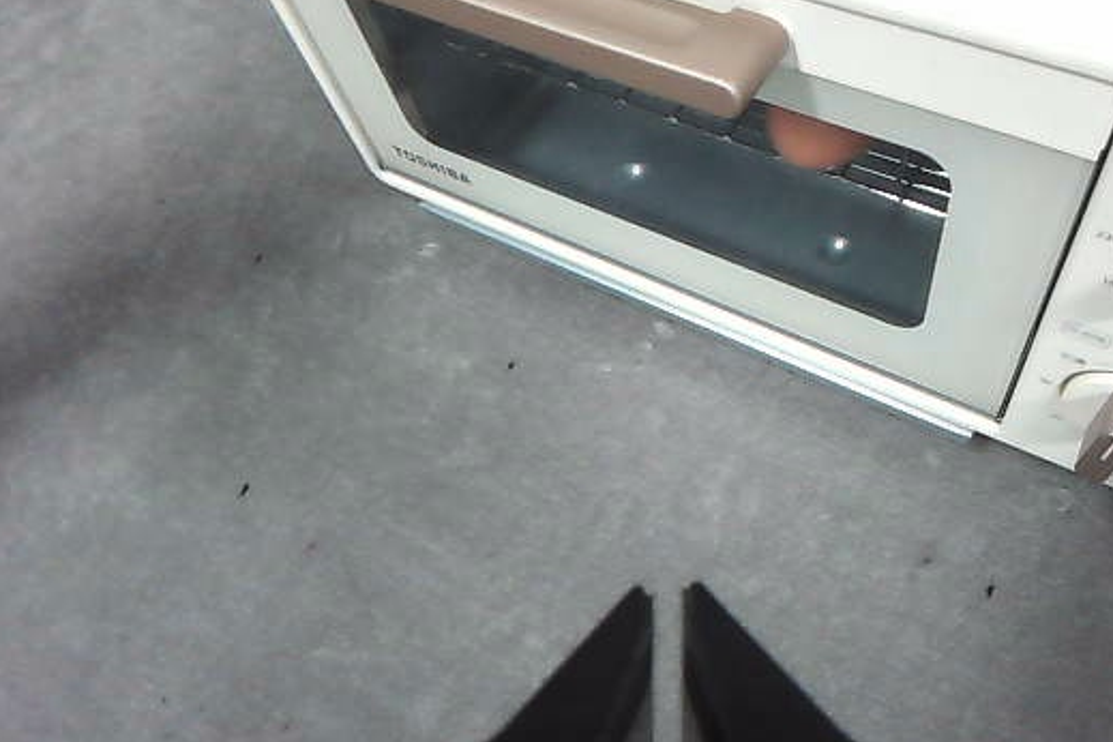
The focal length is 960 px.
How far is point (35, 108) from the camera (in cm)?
53.0
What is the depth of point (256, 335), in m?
0.44
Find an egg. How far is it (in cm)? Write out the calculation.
Location: (809, 144)
Edges: (768, 128), (852, 156)
Span in pixels = sqrt((852 - 768)^2 + (156 - 128)^2) = 89 px
True span: about 2.7 cm
Depth = focal length * true span / span in pixels = 960 * 2.7 / 89 = 29.1 cm
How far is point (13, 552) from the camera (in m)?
0.40
